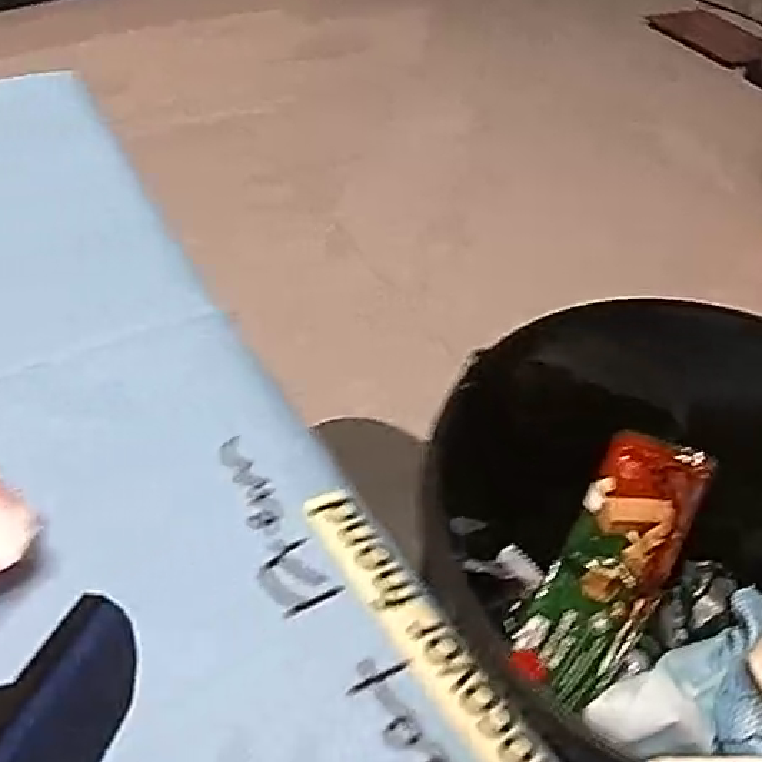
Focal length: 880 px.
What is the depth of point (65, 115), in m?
0.416
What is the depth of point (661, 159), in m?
1.405
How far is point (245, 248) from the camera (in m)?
1.057
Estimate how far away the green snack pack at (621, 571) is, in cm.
37.1
